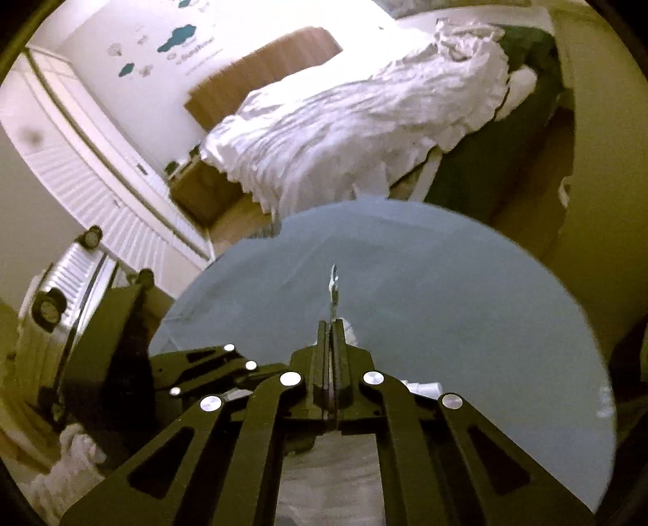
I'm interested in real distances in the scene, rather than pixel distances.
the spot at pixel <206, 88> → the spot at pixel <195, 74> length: 236mm
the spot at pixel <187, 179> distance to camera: 1717mm
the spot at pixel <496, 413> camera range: 109mm
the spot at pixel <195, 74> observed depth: 1528mm
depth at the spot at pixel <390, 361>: 169mm
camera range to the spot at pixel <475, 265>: 170mm
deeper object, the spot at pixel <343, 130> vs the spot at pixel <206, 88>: the spot at pixel <206, 88>
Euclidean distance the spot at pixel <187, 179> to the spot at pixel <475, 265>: 2104mm
